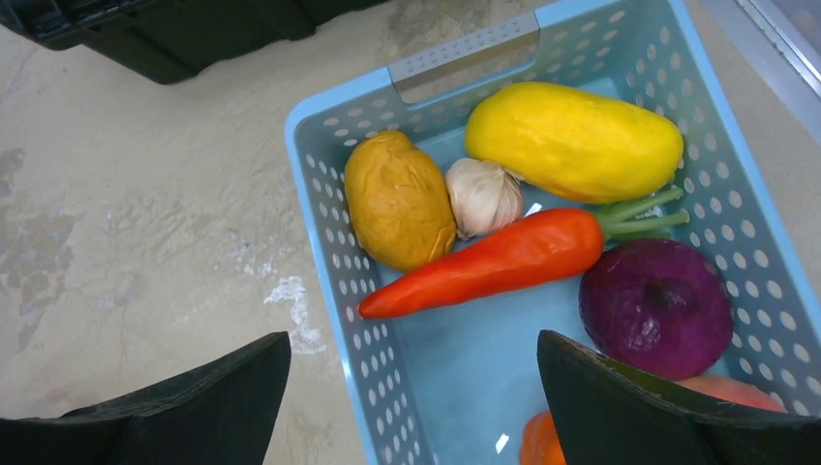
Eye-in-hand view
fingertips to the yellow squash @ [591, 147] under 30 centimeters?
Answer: yes
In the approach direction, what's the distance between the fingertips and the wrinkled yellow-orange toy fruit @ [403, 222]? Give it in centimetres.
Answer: 10.1 centimeters
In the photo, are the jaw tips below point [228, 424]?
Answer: no
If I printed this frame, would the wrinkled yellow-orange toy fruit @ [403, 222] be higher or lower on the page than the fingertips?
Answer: higher
